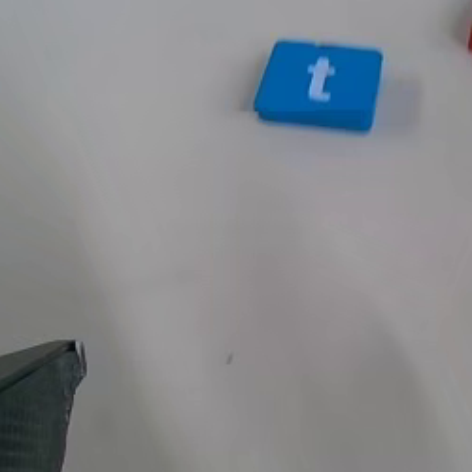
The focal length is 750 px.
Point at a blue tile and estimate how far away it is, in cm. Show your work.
Location: (318, 85)
Edges: (263, 79), (378, 91)
Size in pixels = √((378 − 263)² + (91 − 79)²) = 116 px
Actual size ≈ 3.2 cm
Depth = focal length × actual size ÷ size in pixels = 750 × 3.2 ÷ 116 = 20.7 cm
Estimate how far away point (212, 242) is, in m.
0.197
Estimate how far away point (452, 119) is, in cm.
21.8
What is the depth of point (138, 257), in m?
0.194
